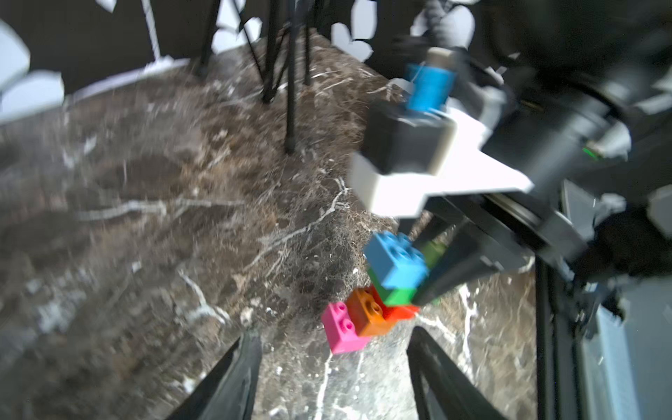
How much should the hand move up or down, in its own frame, to line up with the pink brick at pixel x=344, y=340? Answer in inches. Use signs: + is up.
Answer:
-3
Would a 5 in advance of the TCP along its approach vector fall short of the pink brick at pixel x=344, y=340?
Answer:
no
Fingertips to the blue brick at pixel x=395, y=260, what's the distance? Answer in inches.
Answer:
3
